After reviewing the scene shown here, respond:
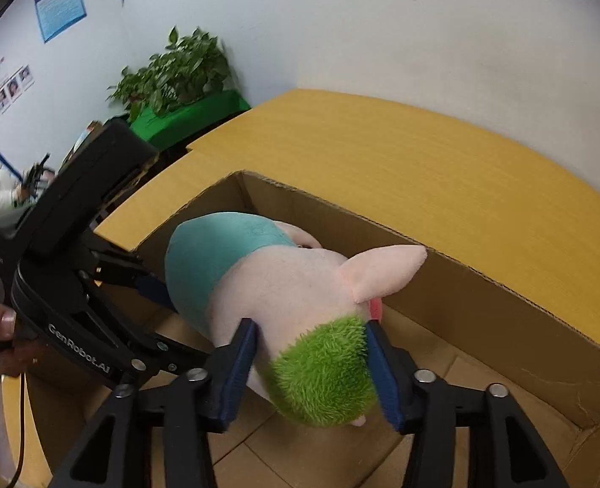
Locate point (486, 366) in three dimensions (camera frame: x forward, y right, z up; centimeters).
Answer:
(16.3, 16.0, -10.5)

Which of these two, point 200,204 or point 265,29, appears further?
point 265,29

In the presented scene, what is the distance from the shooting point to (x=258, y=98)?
854 mm

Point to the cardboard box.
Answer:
(501,303)

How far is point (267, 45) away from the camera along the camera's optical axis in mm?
624

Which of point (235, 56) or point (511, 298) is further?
point (235, 56)

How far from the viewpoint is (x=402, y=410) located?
0.062 meters

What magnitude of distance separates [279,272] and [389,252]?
0.054 metres

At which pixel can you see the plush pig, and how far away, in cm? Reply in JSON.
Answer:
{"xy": [285, 299], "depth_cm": 11.5}

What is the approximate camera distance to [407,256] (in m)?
0.119

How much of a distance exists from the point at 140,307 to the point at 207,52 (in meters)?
0.943

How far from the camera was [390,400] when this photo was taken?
0.071 metres

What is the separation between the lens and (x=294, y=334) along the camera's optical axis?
0.107 metres

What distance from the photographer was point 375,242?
0.199 metres

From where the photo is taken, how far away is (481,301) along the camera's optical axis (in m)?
0.144

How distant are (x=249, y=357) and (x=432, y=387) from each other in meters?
0.071

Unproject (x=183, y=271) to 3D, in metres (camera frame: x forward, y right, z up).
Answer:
(0.151, -0.074, -0.017)

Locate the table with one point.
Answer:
(438,167)

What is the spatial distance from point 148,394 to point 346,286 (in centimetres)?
9.6

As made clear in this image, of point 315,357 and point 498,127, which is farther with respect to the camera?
point 498,127
